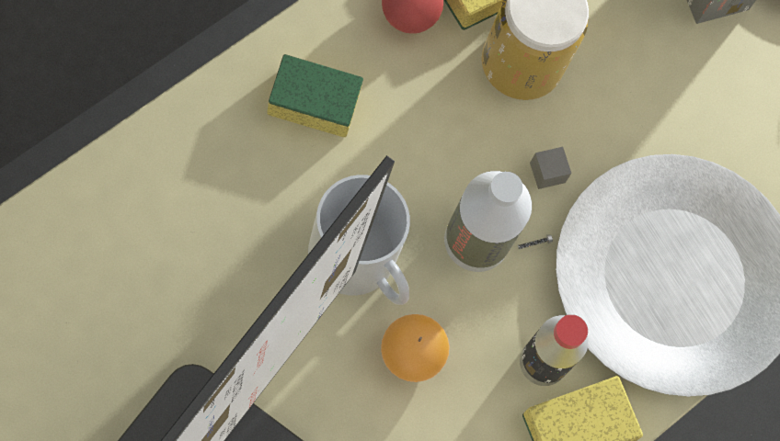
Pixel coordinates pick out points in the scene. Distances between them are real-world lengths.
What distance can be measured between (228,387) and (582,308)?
51.6 cm

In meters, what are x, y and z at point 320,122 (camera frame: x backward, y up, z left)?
(-1.726, 0.099, 0.070)

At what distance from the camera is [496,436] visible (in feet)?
5.484

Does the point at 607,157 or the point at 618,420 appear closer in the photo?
the point at 618,420

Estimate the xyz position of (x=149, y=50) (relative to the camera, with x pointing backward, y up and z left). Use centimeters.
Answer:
(-256.9, 25.7, 36.3)

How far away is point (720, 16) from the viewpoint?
1838 mm

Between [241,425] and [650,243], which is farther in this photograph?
[650,243]

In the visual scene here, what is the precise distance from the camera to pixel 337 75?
1728mm

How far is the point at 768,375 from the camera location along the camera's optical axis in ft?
8.519

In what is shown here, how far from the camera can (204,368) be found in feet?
5.407

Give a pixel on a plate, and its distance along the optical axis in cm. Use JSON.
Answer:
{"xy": [674, 274], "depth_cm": 174.2}

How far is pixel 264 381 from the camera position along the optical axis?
4.955 ft

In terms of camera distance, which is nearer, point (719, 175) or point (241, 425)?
point (241, 425)

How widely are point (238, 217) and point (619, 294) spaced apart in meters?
0.393

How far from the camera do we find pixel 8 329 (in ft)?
5.404

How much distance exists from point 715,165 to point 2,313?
73.7cm

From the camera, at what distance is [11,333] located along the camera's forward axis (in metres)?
1.646

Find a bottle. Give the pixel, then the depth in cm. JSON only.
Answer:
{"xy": [555, 349], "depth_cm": 159.5}

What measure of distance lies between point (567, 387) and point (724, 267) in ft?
0.695
